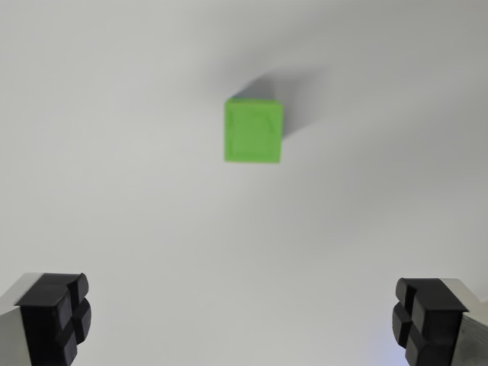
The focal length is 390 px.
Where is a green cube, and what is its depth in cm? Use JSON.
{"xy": [253, 120], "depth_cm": 35.1}
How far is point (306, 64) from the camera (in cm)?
43.7
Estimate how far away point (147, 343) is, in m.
0.550
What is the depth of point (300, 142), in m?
0.464
